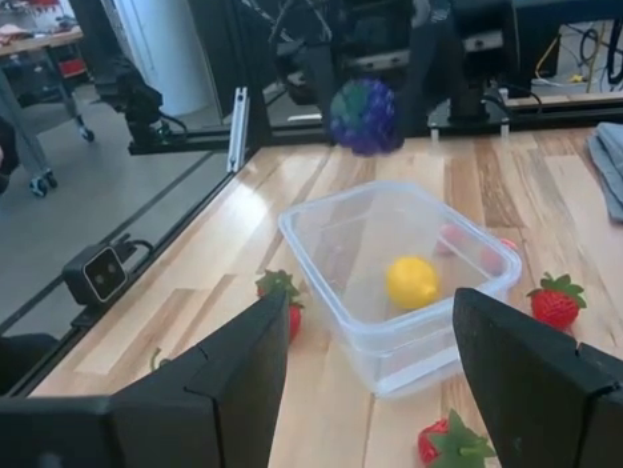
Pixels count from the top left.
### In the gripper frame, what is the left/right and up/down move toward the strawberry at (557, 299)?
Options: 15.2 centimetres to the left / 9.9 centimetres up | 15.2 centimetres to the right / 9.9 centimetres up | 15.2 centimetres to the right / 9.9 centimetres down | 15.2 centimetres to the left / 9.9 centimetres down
15.2 centimetres to the right / 9.9 centimetres down

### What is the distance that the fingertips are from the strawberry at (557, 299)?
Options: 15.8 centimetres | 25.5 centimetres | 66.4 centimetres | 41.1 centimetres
25.5 centimetres

